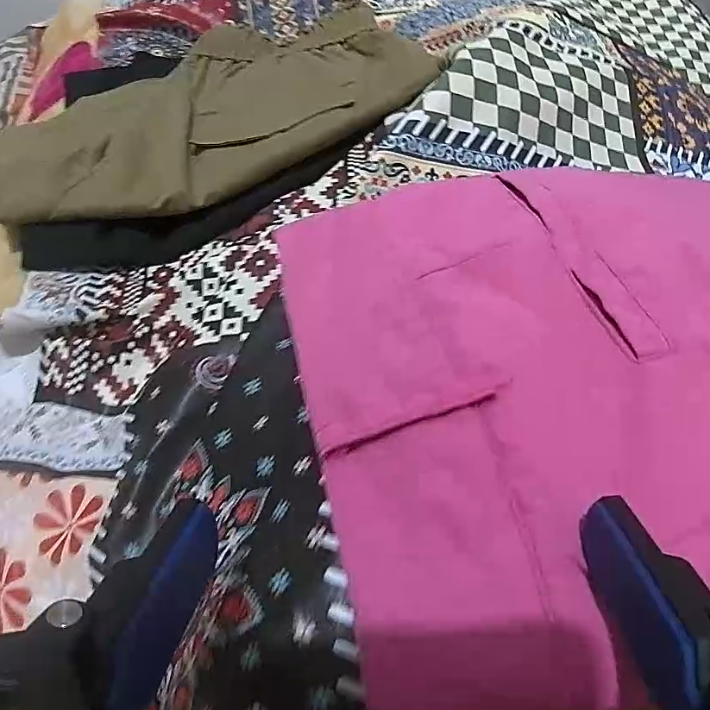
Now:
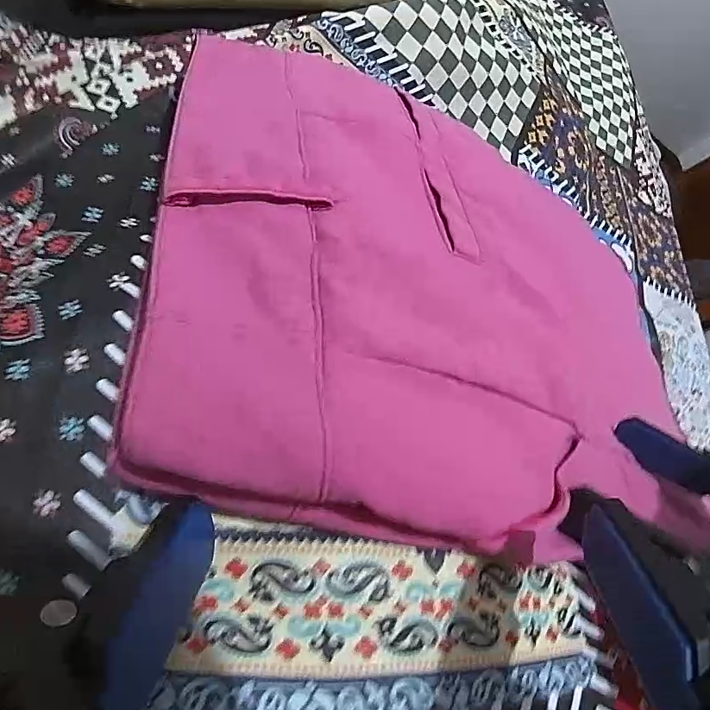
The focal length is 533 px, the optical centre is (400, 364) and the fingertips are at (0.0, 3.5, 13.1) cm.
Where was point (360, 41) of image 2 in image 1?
[436, 136]
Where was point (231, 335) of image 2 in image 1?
[448, 599]
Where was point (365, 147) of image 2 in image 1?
[498, 284]
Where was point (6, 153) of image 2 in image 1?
[159, 420]
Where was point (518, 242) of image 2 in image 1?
[698, 300]
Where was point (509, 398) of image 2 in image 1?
out of view
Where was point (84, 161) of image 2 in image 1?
[233, 410]
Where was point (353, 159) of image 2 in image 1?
[492, 309]
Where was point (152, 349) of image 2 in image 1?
[372, 623]
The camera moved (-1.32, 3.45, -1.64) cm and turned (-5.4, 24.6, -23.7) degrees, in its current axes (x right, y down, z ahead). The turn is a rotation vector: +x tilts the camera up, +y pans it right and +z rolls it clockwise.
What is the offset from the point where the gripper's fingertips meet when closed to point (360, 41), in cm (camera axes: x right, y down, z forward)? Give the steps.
Match in image 1: (436, 136)
Lens distortion: too large to triangulate
Depth by eye: about 25.9 cm
Right of the camera: about -2.3 cm
Down from the camera: about -18.1 cm
From the fingertips = (right, down, depth) - fingertips = (-2.3, -18.1, 25.9) - (0.0, 3.5, 13.1) = (-2.3, -21.6, 12.8) cm
Would closing now pinch that exact spot? no
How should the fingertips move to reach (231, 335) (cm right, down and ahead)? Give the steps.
Match in image 1: (448, 599)
Lens distortion: too large to triangulate
Depth by eye: about 12.5 cm
Right of the camera = (x - centre x) * depth / focal length = (231 - 400) * 12.5 / 533 = -4.0 cm
Down from the camera = (y - centre y) * depth / focal length = (335 - 364) * 12.5 / 533 = -0.7 cm
From the fingertips = (right, down, depth) - fingertips = (-4.0, -0.7, 12.5) - (0.0, 3.5, 13.1) = (-4.0, -4.2, -0.6) cm
Would closing now pinch that exact spot? no
